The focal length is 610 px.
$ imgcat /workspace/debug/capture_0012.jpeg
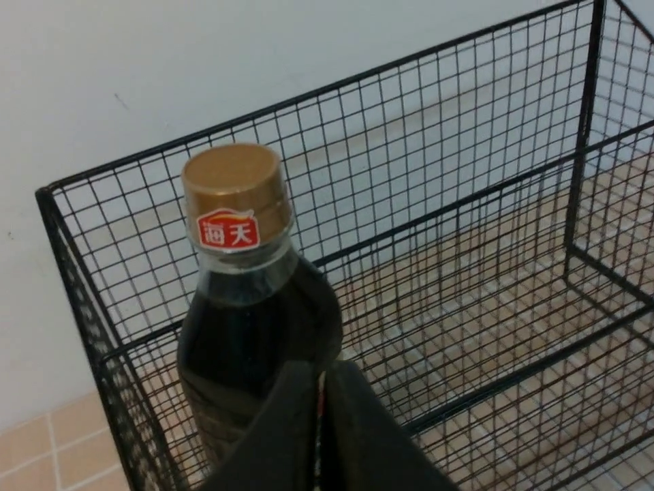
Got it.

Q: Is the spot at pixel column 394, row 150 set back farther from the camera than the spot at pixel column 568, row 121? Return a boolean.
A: False
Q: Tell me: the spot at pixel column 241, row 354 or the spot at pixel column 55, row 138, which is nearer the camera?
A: That would be the spot at pixel column 241, row 354.
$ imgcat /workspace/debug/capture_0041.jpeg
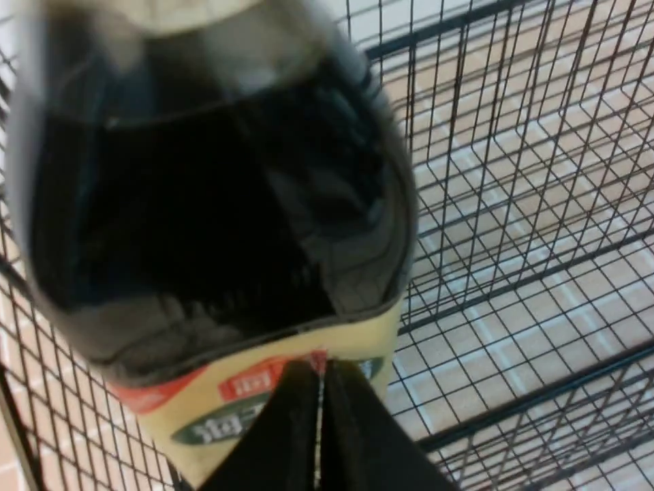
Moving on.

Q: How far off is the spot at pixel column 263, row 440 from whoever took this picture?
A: Depth: 8.5 cm.
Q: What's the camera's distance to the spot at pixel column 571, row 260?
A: The camera is 33.0 cm from the spot at pixel column 571, row 260.
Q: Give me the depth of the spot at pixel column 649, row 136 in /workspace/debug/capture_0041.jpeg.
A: The depth is 37.2 cm.
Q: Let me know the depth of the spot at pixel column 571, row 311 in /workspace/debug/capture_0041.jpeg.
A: 31.8 cm, roughly.
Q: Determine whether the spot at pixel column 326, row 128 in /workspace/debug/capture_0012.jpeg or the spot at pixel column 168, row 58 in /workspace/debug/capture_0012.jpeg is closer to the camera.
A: It looks like the spot at pixel column 168, row 58 in /workspace/debug/capture_0012.jpeg is nearer.
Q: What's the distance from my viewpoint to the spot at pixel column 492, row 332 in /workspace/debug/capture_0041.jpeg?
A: The spot at pixel column 492, row 332 in /workspace/debug/capture_0041.jpeg sits about 31.7 cm away.
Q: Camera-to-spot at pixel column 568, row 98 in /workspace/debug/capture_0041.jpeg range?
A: 39.6 cm or so.
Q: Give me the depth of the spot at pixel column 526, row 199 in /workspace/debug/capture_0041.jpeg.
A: About 35.8 cm.
